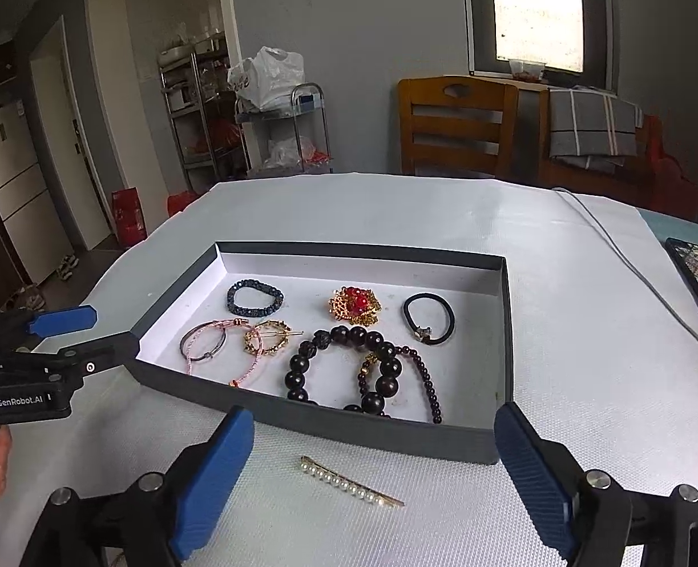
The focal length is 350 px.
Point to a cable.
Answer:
(660, 298)

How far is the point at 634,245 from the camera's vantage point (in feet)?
1.106

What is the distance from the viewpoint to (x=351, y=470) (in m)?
0.186

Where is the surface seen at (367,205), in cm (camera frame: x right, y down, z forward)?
(2.5, -11.0, 48.5)

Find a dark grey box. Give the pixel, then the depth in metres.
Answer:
(375, 429), 0.177 metres

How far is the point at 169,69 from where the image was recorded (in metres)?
1.880

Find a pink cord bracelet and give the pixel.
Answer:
(216,344)

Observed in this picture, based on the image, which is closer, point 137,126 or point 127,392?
point 127,392

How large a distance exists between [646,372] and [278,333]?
1.011ft

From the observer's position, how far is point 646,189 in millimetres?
754

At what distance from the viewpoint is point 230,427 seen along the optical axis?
9.2 centimetres

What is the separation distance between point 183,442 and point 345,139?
127.2cm

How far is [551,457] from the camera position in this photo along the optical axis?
6.8 cm

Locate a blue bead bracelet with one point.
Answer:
(255, 297)

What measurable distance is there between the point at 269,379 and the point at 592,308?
286 mm

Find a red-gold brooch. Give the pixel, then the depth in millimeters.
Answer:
[354,305], 283 millimeters

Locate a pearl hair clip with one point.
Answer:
(351, 482)

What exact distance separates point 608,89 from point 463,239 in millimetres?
1128

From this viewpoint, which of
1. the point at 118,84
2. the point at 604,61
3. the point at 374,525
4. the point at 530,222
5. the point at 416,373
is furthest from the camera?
the point at 118,84

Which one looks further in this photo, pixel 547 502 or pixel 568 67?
pixel 568 67

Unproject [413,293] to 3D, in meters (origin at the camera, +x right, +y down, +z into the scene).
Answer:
(0.057, 0.009, 0.308)

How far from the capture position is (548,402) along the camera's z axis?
0.655 ft

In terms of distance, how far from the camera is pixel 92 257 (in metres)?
2.481
